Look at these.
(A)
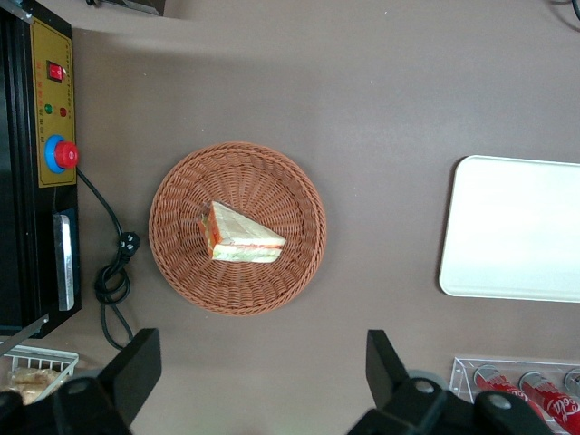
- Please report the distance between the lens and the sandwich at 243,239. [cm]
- roughly 53.1 cm
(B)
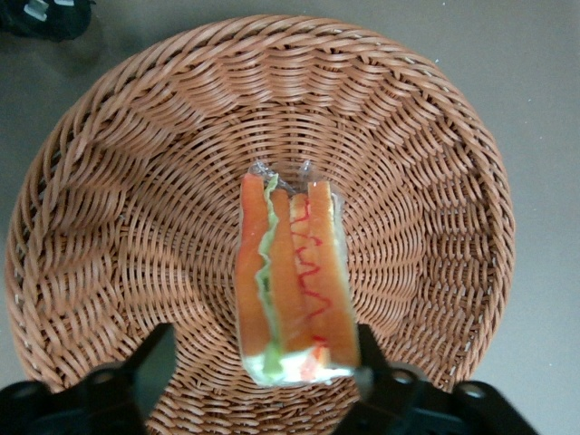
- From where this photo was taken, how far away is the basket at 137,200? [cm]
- roughly 21.4 cm
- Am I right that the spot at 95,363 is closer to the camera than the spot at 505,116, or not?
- yes
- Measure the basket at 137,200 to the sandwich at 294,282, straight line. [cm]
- roughly 12.2 cm
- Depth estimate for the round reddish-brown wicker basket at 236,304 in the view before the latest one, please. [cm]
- roughly 62.1 cm
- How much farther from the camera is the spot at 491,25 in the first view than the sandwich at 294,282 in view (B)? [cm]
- 45.0 cm
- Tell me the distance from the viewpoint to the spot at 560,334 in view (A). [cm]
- roughly 70.1 cm
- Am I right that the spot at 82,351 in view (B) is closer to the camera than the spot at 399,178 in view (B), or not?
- yes
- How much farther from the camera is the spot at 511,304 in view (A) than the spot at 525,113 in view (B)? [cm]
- 41.0 cm
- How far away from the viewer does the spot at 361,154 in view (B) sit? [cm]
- roughly 23.5 cm
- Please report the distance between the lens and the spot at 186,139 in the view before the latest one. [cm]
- roughly 60.6 cm
